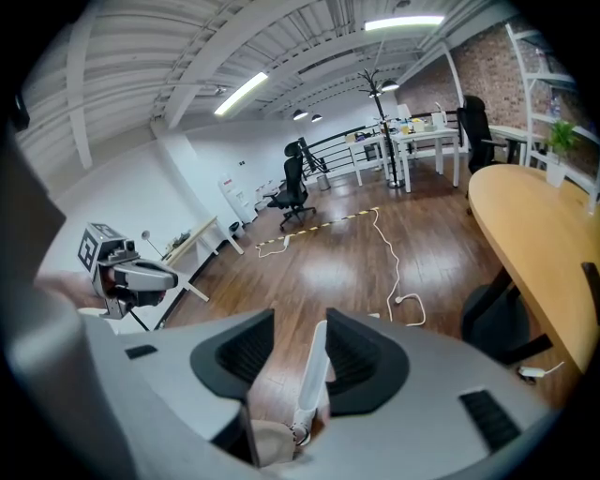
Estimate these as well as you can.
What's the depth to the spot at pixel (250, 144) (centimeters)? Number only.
359.1

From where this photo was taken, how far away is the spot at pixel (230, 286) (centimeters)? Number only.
166.2

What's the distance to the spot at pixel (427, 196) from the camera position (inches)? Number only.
53.5

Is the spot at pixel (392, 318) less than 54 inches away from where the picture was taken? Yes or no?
Yes.

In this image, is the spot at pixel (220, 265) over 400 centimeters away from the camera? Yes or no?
No.

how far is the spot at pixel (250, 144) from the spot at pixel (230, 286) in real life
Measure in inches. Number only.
154.8

